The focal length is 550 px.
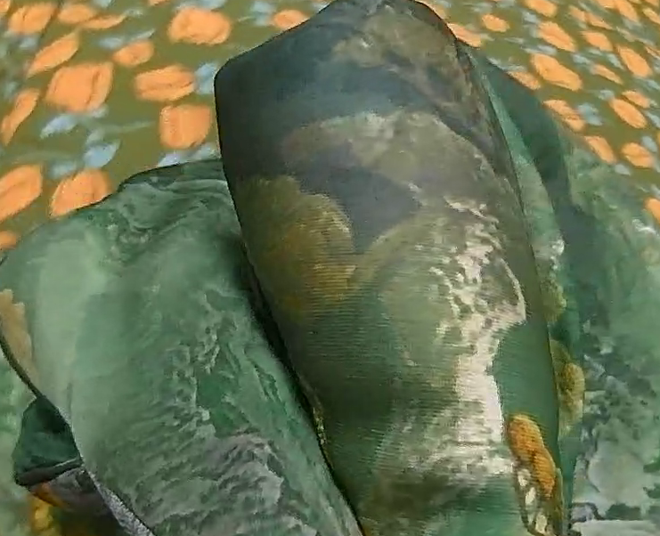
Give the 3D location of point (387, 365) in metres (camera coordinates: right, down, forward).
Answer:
(0.008, 0.014, 0.081)

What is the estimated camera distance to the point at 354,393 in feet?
0.276

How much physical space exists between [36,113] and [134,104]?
6.7 centimetres

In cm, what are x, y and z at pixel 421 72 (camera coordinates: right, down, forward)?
(1.6, -3.8, 10.2)

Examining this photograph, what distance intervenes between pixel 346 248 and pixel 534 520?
51 mm

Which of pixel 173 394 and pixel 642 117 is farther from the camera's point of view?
pixel 642 117

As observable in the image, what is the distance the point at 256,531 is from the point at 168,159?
27.1cm

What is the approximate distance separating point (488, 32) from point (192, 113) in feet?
0.938

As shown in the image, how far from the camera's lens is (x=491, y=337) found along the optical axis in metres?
0.080

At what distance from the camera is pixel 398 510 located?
77 millimetres

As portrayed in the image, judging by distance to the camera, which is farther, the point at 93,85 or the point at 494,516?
the point at 93,85

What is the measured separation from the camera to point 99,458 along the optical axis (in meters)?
0.085

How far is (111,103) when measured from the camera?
326mm

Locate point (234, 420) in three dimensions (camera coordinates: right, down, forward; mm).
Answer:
(-16, 24, 85)

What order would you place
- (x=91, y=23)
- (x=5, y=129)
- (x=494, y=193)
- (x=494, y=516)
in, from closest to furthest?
(x=494, y=516)
(x=494, y=193)
(x=5, y=129)
(x=91, y=23)

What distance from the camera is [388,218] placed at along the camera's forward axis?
0.088 meters

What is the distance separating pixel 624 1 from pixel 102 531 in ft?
2.659

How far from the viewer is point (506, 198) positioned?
9.6 cm

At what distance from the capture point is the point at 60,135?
30.6 centimetres

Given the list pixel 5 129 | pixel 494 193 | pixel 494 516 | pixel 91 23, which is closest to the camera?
pixel 494 516

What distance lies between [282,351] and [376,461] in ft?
0.088

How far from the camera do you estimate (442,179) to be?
0.091m

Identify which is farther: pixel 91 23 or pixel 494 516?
pixel 91 23
